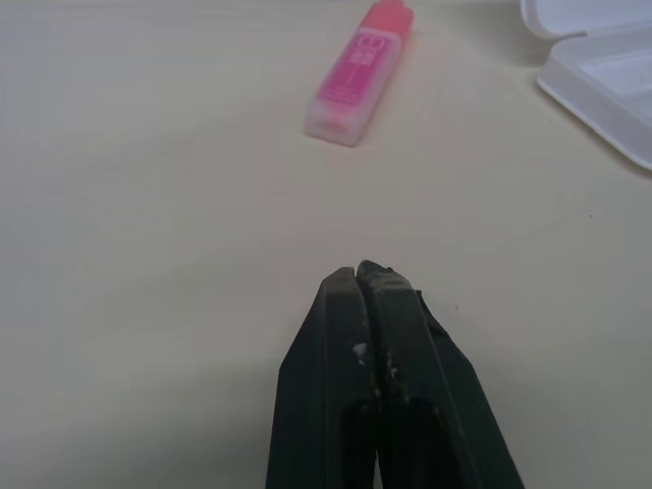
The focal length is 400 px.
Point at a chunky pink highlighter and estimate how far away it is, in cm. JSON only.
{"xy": [342, 106], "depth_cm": 15.7}
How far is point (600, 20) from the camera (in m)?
0.20
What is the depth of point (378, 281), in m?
0.08
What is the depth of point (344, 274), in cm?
9.2
